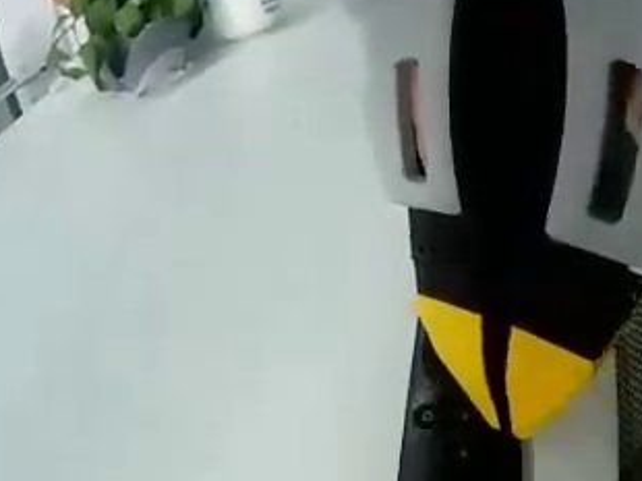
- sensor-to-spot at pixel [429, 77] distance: 0.08 meters
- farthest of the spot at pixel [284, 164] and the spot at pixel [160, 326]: the spot at pixel [284, 164]
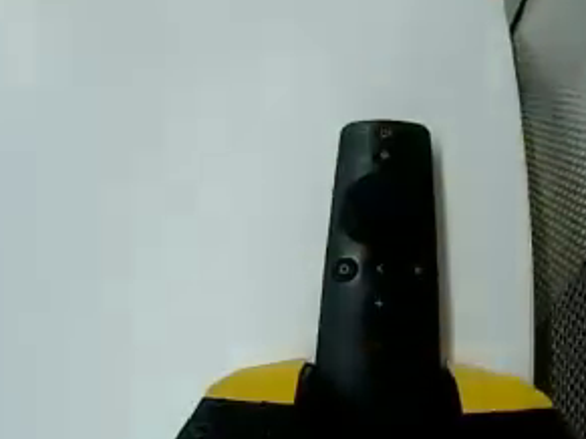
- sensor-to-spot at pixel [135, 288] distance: 0.16 meters
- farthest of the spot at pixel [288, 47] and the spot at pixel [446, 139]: the spot at pixel [288, 47]
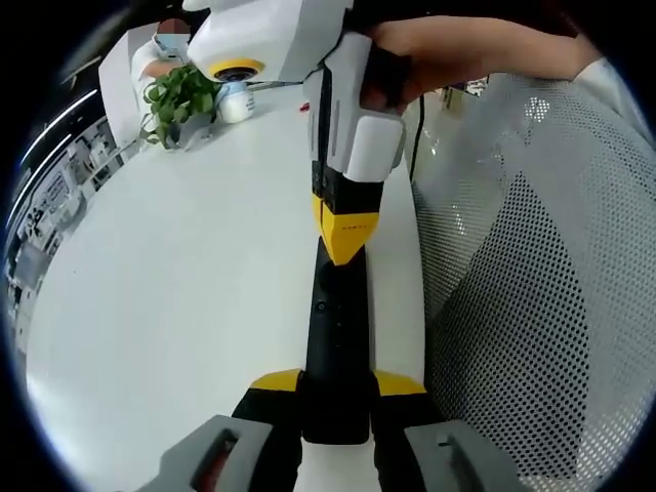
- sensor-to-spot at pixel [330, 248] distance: 0.13 meters
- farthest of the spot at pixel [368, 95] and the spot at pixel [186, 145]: the spot at pixel [186, 145]
